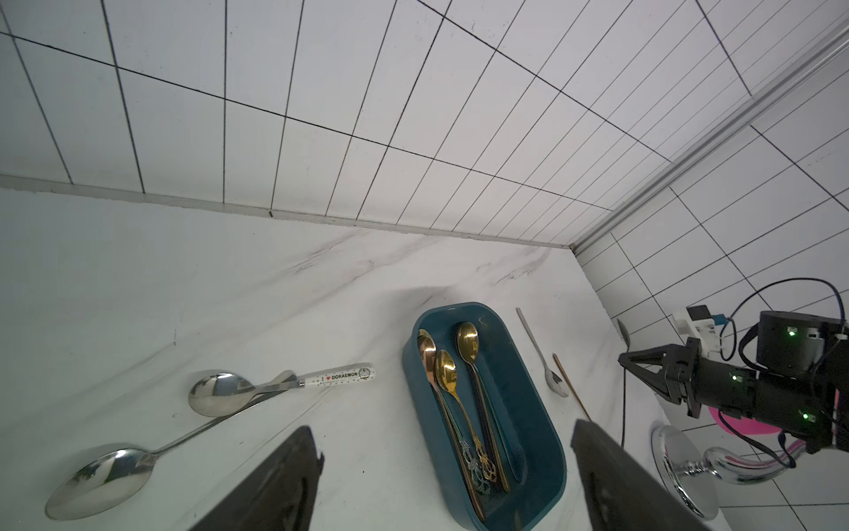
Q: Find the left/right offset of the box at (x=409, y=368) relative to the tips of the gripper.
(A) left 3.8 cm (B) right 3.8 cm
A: A
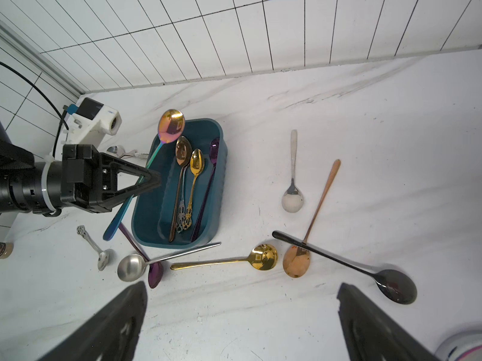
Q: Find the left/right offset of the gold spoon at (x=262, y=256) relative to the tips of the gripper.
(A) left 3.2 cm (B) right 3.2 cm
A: B
